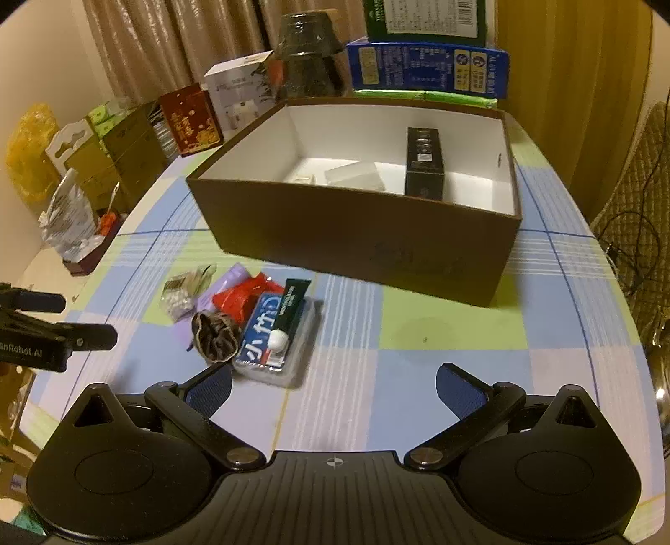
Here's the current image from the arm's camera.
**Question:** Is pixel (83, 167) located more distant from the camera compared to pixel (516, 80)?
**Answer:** Yes.

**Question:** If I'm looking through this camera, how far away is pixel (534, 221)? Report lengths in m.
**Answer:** 0.36

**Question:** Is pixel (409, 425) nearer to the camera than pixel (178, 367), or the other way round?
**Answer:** pixel (409, 425)

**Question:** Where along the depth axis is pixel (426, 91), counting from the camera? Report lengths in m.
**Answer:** 0.45

